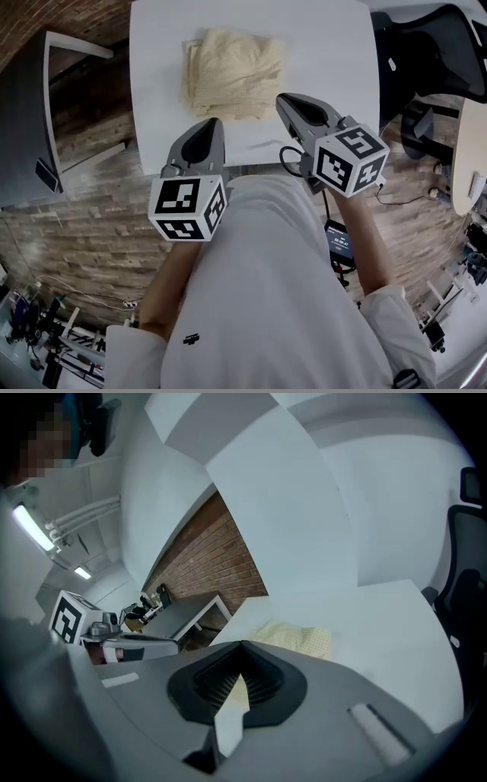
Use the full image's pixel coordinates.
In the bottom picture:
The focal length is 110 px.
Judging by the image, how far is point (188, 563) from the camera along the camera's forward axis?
46.21 inches

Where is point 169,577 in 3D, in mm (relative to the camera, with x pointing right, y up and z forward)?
(-1170, 114, 1650)

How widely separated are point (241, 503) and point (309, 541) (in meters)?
0.308

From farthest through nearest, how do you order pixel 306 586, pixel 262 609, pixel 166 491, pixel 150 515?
pixel 150 515 → pixel 166 491 → pixel 262 609 → pixel 306 586

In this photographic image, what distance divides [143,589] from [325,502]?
4925 millimetres

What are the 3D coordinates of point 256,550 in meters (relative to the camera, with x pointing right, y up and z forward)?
(0.060, 0.158, 0.509)

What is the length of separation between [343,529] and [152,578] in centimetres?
302.1

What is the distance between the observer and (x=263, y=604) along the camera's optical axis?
56.7 cm

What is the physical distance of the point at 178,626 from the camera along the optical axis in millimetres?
831

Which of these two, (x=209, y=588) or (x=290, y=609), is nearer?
(x=290, y=609)

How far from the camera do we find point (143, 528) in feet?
3.407

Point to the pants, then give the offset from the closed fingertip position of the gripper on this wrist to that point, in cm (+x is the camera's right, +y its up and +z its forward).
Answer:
[293, 638], offset (16.0, -10.9, 20.6)

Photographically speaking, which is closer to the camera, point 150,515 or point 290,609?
point 290,609

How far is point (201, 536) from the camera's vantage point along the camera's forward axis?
34.86 inches

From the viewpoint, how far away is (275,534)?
42.1 centimetres

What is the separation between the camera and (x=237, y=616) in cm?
58.6

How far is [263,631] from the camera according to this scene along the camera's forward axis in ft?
1.316

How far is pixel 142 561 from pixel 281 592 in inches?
88.24
